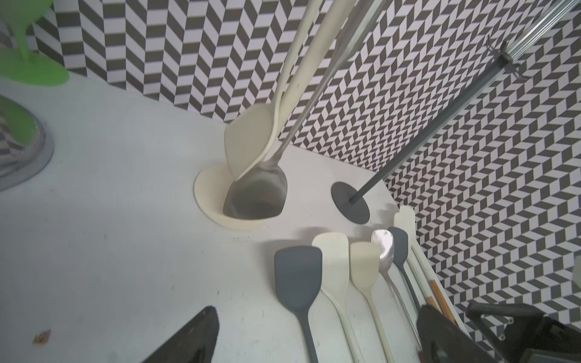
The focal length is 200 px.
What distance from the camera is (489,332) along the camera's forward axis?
0.222m

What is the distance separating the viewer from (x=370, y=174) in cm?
81.3

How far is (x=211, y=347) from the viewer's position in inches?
3.46

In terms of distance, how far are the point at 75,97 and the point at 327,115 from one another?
508 millimetres

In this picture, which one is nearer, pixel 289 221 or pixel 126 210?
pixel 126 210

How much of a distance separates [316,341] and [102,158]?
1.348 feet

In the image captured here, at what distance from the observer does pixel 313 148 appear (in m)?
0.660

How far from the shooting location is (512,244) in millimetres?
561

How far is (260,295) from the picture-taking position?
0.309 metres

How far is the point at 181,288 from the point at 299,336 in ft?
0.590

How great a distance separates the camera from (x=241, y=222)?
1.166 feet

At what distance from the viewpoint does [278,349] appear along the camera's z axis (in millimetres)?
281

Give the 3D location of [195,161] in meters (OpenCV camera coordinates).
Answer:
(-0.209, -0.056, 0.385)

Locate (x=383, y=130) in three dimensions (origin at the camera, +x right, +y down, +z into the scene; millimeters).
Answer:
(263, -198, 687)

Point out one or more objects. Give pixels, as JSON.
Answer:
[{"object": "steel turner", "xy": [256, 194]}, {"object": "spatula", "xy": [248, 138]}]

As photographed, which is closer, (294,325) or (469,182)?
(294,325)

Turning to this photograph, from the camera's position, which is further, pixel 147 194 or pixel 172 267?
pixel 147 194

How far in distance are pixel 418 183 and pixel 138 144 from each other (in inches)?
33.57
